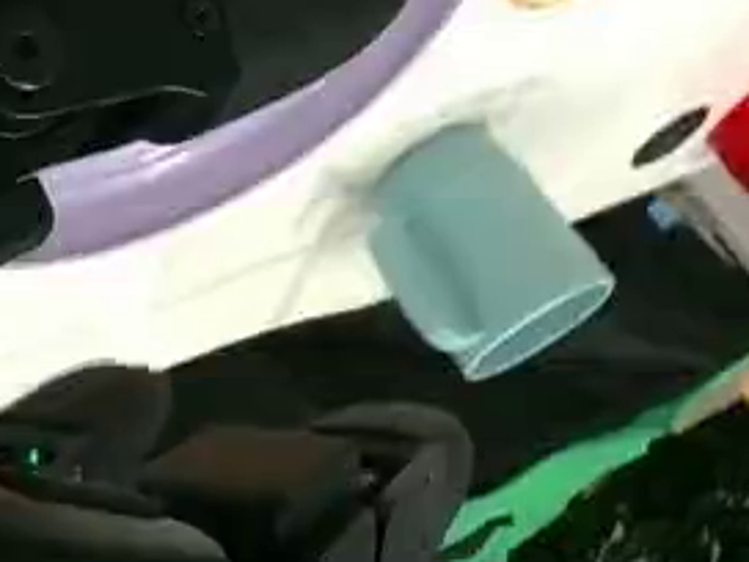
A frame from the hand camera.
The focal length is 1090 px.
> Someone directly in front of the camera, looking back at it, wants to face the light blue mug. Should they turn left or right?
Left
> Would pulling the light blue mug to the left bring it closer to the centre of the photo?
Yes
